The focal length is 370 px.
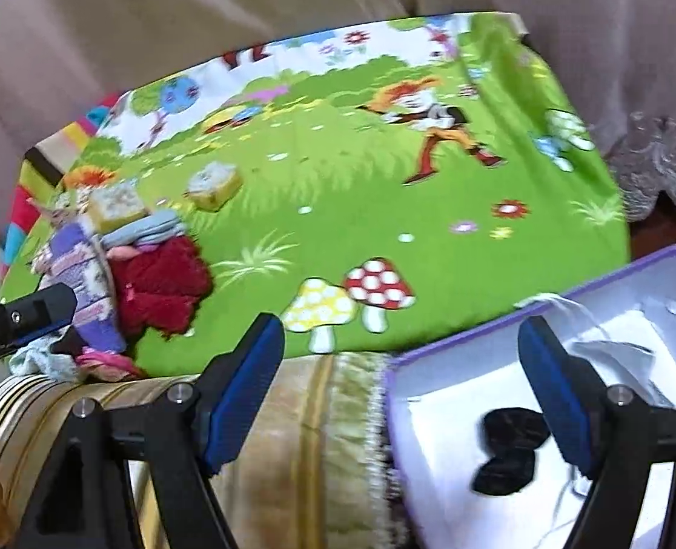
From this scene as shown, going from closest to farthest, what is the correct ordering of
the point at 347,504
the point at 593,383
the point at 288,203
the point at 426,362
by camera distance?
the point at 593,383 → the point at 347,504 → the point at 426,362 → the point at 288,203

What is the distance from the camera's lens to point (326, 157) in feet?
1.482

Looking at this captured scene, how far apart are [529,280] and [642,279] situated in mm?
125

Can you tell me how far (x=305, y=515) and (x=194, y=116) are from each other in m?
0.707

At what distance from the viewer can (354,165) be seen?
1.401 ft

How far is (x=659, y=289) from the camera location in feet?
0.932

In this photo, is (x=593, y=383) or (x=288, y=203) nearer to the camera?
(x=593, y=383)

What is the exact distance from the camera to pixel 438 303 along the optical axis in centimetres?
29.6

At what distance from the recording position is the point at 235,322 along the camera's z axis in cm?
33.6

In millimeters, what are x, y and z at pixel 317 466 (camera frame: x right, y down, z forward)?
(-15, 108, 190)

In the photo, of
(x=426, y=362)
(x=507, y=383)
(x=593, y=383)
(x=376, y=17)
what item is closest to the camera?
(x=593, y=383)

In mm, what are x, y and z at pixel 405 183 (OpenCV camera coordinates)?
(72, -98, 390)

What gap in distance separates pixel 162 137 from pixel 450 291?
0.623 m

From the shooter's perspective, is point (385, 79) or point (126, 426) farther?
point (385, 79)

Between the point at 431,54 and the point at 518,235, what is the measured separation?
431mm

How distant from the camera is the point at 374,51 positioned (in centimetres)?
60.8

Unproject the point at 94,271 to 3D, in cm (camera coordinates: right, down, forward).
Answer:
(-23.2, 0.7, 29.9)

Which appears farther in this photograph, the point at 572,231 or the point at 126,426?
the point at 572,231

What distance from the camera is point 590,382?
7.2 centimetres

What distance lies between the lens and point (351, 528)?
16.2 cm

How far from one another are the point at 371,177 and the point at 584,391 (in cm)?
36.4

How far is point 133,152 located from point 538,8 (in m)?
0.822

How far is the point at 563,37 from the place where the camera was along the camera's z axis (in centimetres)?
49.4
